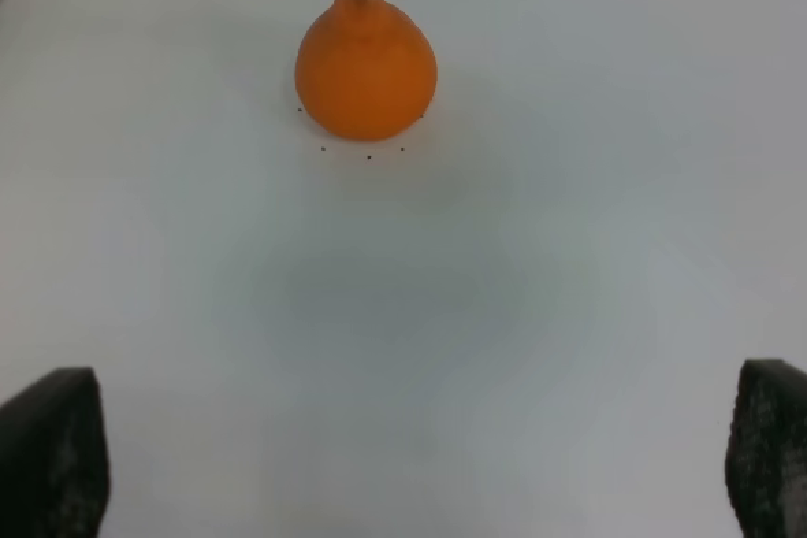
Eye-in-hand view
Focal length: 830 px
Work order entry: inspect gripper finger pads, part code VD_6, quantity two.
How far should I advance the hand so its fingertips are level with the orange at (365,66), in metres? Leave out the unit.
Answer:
0.300
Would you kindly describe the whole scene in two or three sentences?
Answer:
A rounded orange object with a narrower neck sits near the top of the view, on a plain, pale surface, with a few small dark dots just below it. Two dark, blurry shapes, likely the gripper's fingers, appear at the lower left and lower right edges. The rest of the surface is empty, with soft shading across it.
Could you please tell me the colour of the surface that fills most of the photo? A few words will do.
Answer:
Pale greyish white.
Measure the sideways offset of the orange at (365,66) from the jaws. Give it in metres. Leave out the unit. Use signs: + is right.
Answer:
-0.004
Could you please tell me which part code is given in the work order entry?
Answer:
VD_6
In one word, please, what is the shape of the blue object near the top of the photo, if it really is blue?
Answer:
Orange
